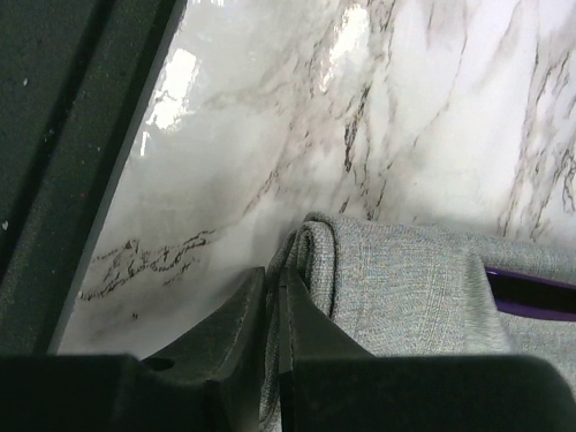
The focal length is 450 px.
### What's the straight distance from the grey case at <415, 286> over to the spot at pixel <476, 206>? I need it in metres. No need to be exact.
Approx. 0.06 m

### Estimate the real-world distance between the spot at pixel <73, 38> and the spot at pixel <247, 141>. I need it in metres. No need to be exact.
Approx. 0.05 m

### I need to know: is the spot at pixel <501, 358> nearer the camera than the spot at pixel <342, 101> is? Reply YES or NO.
YES

